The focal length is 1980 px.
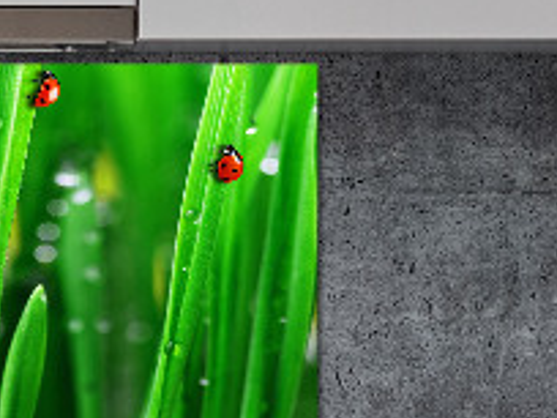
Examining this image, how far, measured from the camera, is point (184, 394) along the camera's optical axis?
252cm

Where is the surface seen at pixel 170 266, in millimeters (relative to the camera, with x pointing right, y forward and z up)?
(-137, 2508, -73)

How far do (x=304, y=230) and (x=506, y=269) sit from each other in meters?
0.26

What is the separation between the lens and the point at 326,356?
2.54 m

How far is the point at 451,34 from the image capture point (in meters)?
2.17

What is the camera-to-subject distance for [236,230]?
99.0 inches

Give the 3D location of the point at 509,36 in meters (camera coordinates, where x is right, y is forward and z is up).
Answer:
(0.25, 2.18, 0.19)

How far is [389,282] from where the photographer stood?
100 inches

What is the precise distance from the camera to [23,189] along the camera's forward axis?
2.49m

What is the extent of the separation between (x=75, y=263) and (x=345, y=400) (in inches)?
15.2

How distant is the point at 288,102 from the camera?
2515 mm

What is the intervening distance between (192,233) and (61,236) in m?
0.17

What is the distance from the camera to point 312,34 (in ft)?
7.09

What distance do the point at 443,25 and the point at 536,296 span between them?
519 millimetres

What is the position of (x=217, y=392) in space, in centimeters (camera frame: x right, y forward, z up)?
(-8, 252, -23)

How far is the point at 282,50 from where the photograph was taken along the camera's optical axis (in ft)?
8.12

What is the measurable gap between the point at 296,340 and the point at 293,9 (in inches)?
21.1

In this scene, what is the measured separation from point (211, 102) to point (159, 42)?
0.32 metres
